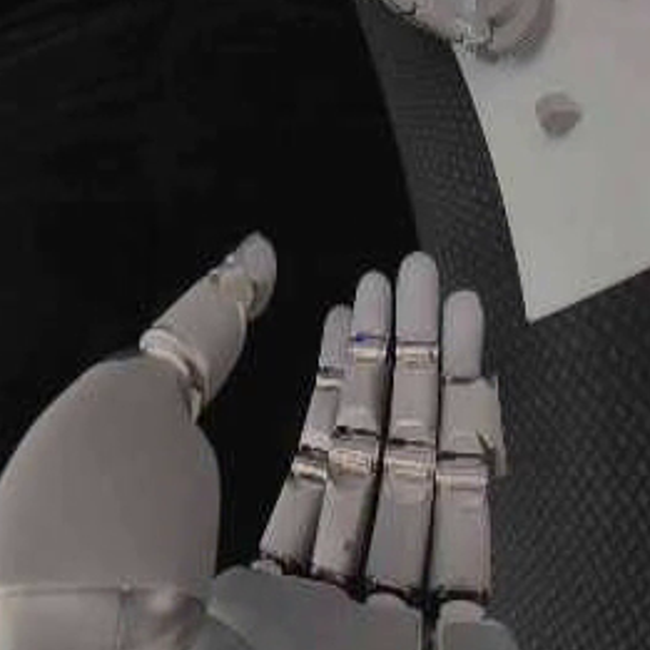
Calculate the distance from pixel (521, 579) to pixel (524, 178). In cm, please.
22.1 cm
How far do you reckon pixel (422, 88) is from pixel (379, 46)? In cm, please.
12.6 cm
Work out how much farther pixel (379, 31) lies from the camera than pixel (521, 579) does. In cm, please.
18.7 cm
